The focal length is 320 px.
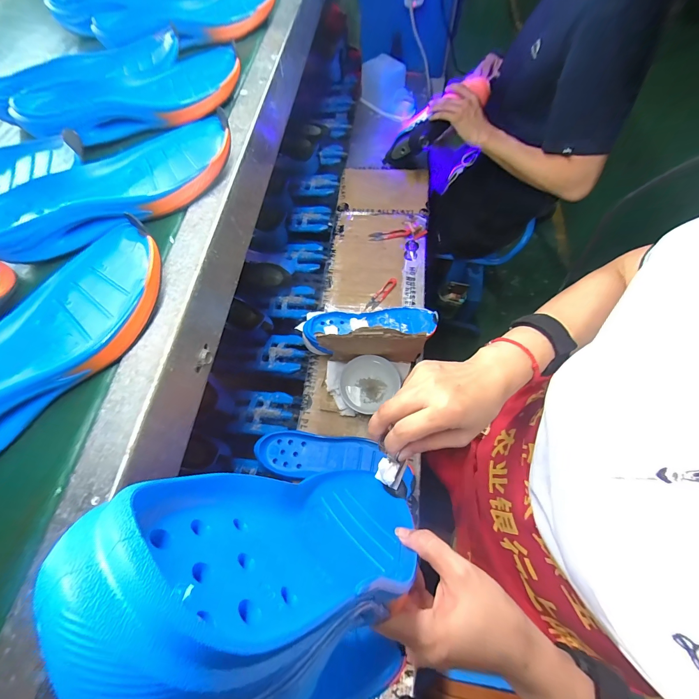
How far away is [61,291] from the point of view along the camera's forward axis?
0.957 ft

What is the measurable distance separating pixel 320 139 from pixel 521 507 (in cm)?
108.9

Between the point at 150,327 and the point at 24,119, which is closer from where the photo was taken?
the point at 150,327

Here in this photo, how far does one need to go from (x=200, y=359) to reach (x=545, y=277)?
5.673ft

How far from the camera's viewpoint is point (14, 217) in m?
0.33

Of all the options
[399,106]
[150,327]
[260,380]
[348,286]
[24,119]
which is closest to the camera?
[150,327]

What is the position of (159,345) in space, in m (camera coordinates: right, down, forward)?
(-0.167, -0.004, 0.279)

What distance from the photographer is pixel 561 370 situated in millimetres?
272

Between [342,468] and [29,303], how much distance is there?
459 millimetres

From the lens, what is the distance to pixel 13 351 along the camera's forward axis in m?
0.26

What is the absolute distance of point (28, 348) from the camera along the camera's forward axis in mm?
265

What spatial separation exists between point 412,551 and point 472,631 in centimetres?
5.9

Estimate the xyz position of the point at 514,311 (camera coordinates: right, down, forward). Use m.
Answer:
(0.783, -0.180, 1.502)

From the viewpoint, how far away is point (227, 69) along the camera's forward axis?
42.2 centimetres

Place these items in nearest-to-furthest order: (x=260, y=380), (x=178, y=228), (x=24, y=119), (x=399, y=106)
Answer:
(x=178, y=228) → (x=24, y=119) → (x=260, y=380) → (x=399, y=106)

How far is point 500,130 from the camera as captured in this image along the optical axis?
2.344 feet

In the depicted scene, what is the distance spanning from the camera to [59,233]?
321 mm

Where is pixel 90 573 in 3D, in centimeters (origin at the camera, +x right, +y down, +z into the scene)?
(-6.0, 5.2, 7.4)

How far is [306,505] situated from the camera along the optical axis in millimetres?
218

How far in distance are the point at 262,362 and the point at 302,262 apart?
0.28m

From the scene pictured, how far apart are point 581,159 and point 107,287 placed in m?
0.81

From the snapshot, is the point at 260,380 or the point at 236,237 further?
the point at 260,380

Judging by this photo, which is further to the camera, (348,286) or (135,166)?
(348,286)
